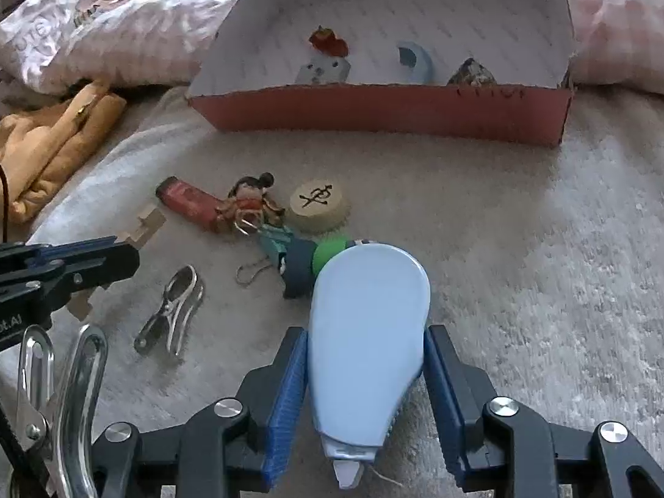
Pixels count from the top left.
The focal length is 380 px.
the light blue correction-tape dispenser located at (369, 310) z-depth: 12.0 centimeters.
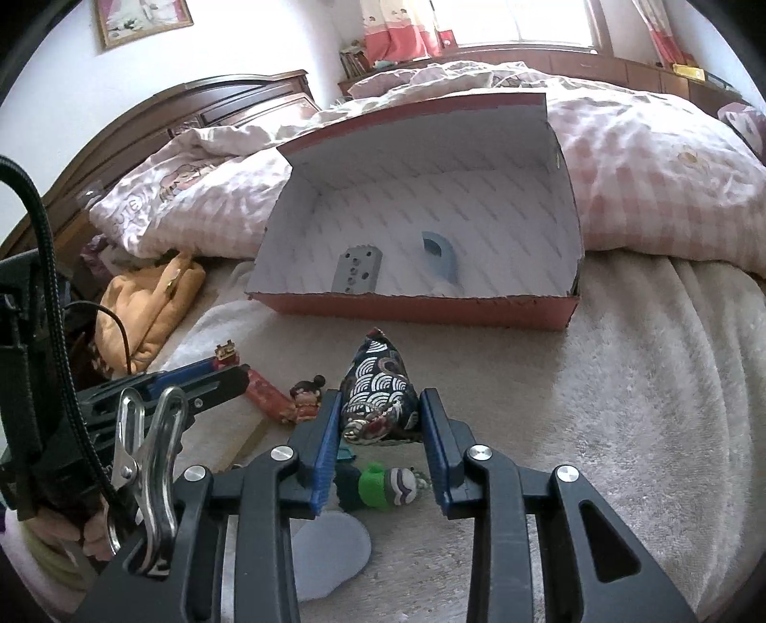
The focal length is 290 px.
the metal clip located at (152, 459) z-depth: 5.9 centimeters.
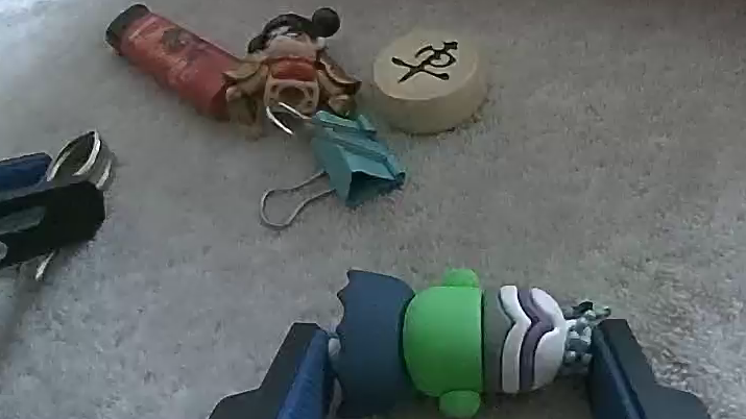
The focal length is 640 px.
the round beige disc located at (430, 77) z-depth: 16.5 centimeters.
